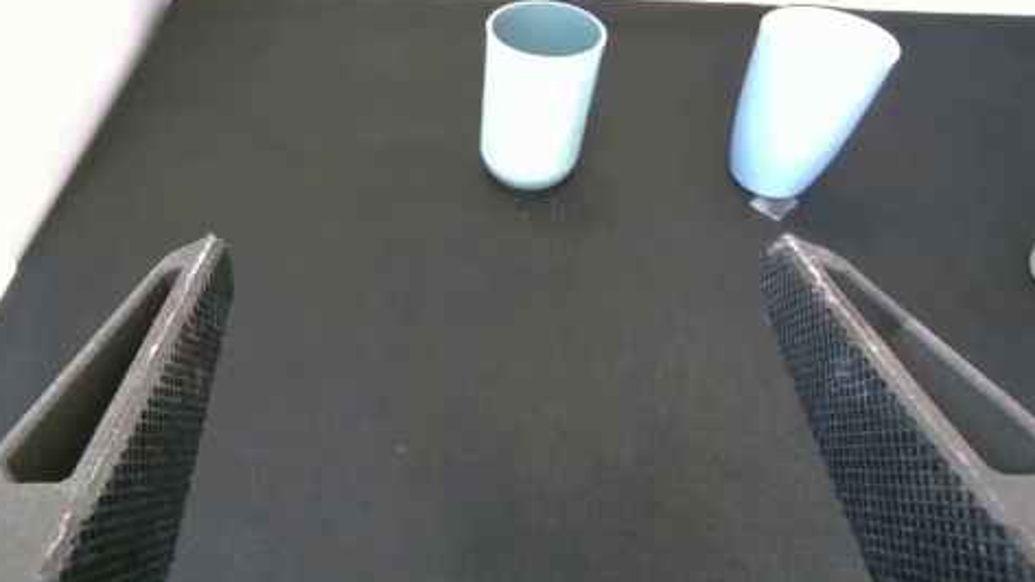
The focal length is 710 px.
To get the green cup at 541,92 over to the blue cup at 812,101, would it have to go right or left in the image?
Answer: Right.
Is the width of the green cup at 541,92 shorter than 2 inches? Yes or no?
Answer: No.
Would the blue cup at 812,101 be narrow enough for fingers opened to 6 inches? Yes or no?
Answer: Yes.
